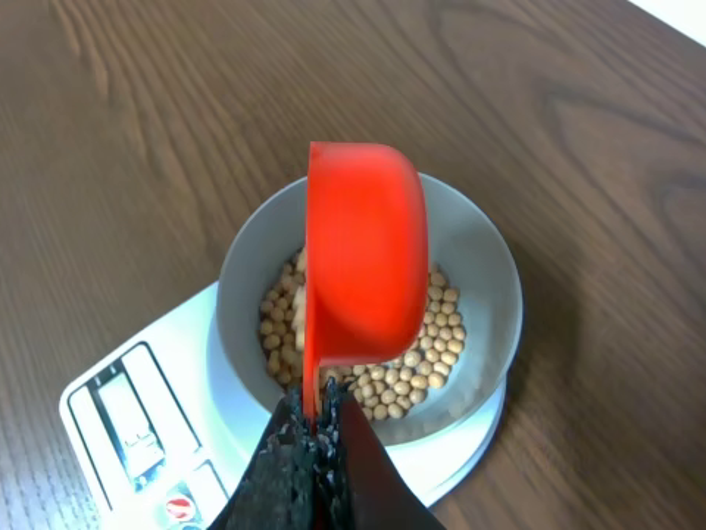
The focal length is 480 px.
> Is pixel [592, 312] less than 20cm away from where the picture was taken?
no
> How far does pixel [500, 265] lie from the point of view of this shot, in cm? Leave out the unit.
19.7
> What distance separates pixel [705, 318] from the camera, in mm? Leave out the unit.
272
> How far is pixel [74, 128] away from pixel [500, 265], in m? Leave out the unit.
0.324
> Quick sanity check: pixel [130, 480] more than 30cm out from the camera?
no
